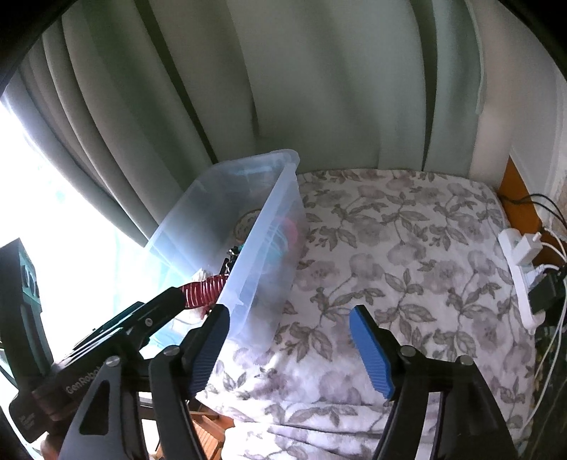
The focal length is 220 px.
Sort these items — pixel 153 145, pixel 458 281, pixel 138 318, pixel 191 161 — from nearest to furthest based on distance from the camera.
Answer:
pixel 138 318
pixel 458 281
pixel 153 145
pixel 191 161

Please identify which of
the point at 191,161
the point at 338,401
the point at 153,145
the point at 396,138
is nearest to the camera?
the point at 338,401

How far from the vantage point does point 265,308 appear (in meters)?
0.280

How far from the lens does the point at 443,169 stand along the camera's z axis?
1.267 ft

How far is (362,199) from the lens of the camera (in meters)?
0.433

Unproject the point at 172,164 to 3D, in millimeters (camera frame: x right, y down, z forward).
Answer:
(-228, -170, 369)

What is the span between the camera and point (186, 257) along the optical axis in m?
0.366

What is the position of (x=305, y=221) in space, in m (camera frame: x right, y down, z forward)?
(0.034, -0.051, 0.402)

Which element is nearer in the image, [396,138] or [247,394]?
[247,394]

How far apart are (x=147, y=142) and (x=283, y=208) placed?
10.66 inches

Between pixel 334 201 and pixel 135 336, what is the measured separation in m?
0.436

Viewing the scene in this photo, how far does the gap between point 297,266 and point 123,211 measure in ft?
1.226

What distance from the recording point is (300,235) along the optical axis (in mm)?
382

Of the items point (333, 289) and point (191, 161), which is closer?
point (333, 289)

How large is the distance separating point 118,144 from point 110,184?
0.217 ft

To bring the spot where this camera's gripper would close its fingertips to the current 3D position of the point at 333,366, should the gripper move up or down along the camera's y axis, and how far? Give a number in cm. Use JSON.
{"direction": "down", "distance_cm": 12.1}

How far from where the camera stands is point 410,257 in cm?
31.7

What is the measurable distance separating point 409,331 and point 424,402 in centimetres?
24.5

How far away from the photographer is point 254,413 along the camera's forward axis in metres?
0.234

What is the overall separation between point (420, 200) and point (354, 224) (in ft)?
0.508

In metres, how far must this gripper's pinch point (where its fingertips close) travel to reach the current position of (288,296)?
0.226

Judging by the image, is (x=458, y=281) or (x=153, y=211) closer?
(x=458, y=281)

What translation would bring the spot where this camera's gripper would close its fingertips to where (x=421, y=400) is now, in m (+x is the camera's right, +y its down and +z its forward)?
(0.043, 0.013, -0.081)

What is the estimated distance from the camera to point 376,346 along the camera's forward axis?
8.1 centimetres

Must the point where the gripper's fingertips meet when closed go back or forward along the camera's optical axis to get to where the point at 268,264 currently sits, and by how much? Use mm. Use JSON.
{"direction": "forward", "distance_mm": 146}

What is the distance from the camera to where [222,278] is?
0.871 feet

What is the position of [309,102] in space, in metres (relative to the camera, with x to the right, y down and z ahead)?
(0.044, -0.291, 0.360)
